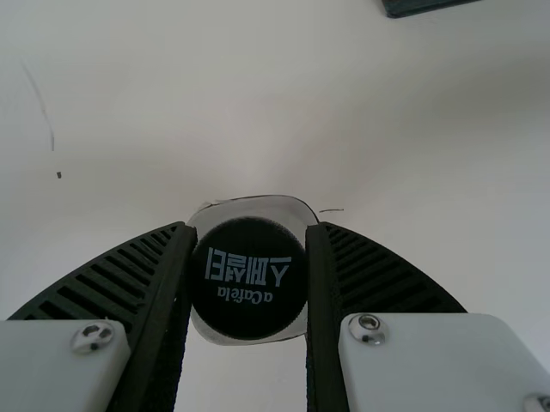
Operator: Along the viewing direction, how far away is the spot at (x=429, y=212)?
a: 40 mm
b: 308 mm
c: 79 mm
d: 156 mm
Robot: b
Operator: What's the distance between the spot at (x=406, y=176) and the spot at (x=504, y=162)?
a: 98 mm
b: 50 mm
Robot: a
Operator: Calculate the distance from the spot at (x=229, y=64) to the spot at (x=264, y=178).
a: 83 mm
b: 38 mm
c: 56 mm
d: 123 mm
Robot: d
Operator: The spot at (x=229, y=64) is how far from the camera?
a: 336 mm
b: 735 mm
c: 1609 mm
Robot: a
